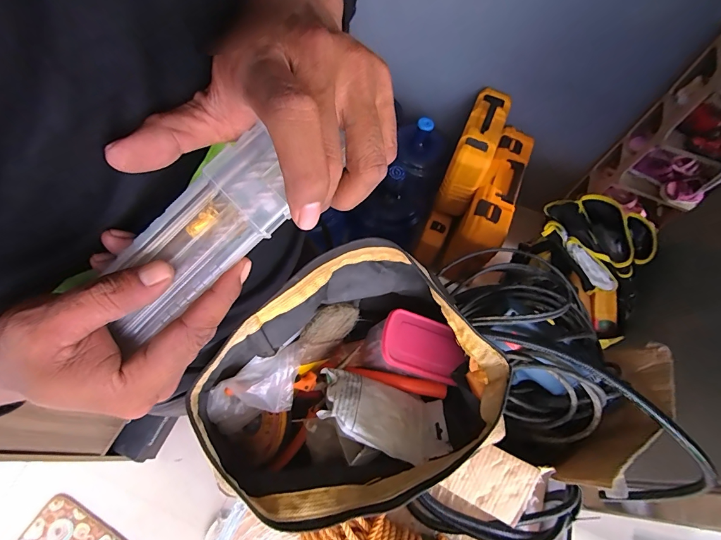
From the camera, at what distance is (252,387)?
1.268 ft

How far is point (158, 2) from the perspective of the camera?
169 millimetres

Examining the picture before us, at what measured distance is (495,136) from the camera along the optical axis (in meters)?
1.277

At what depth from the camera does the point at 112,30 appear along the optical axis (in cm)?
16.2

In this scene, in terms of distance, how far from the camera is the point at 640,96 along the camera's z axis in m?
1.301

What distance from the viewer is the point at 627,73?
1.316 m

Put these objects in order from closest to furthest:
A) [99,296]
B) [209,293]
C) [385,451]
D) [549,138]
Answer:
1. [99,296]
2. [209,293]
3. [385,451]
4. [549,138]

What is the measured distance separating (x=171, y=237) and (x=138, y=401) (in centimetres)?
8.9

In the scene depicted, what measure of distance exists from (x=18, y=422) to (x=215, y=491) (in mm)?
712

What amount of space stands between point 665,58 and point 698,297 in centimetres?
82.1

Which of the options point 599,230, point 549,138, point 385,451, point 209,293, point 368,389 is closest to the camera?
point 209,293

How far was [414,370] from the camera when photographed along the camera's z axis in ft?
1.525

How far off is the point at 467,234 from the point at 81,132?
111.6 centimetres

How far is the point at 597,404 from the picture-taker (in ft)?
1.724

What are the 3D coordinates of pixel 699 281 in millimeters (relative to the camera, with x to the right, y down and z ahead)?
(1196, 40, 1341)

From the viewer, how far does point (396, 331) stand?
46.8cm

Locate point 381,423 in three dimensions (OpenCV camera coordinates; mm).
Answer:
(24, 178, 422)

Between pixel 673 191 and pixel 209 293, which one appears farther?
pixel 673 191

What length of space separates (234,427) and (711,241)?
164.0cm

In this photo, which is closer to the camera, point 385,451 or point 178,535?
point 385,451

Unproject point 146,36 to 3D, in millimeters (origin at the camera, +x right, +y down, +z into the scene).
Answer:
(-103, -112, 173)

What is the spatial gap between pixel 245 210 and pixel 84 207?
84mm

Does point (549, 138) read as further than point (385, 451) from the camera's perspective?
Yes
